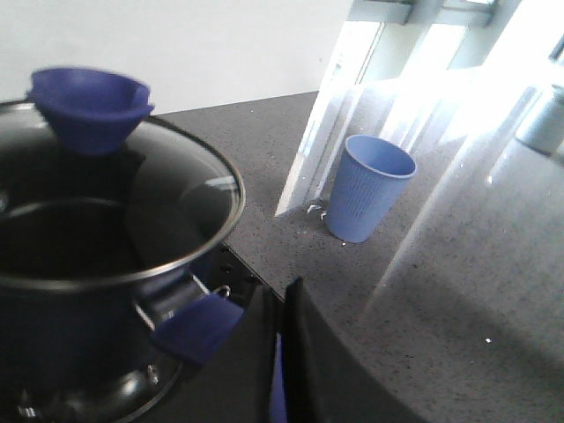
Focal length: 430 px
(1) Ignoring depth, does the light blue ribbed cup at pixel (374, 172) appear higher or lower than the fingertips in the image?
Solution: higher
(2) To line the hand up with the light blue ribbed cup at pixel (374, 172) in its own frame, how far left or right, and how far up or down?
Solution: 0.096 meters to the right / 0.059 meters down
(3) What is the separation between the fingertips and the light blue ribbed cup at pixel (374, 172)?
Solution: 0.333 meters
